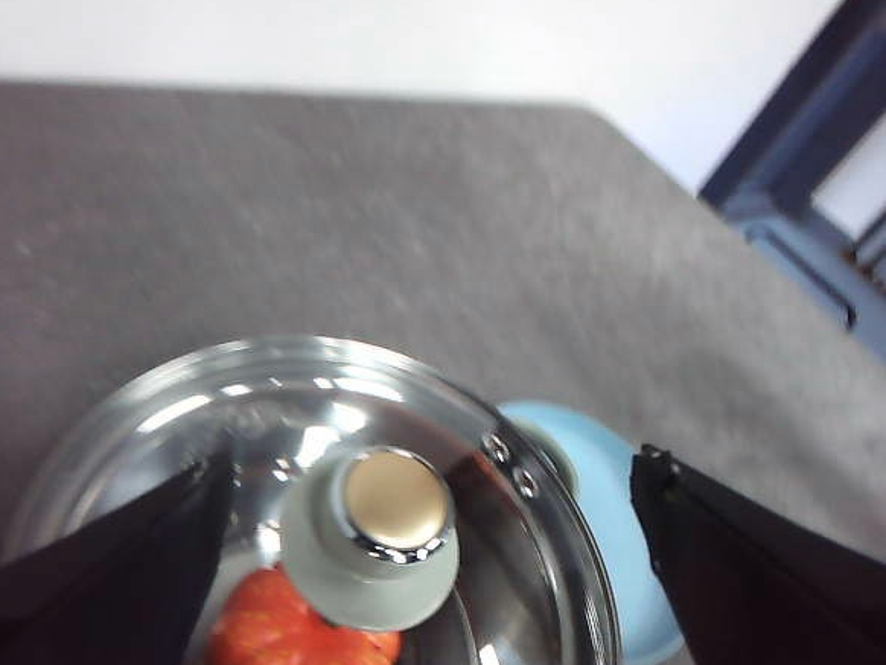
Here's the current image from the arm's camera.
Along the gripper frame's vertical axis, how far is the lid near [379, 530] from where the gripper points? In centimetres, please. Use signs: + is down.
7.4
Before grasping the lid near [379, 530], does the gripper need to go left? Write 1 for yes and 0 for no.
1
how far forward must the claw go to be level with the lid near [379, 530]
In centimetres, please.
9.0
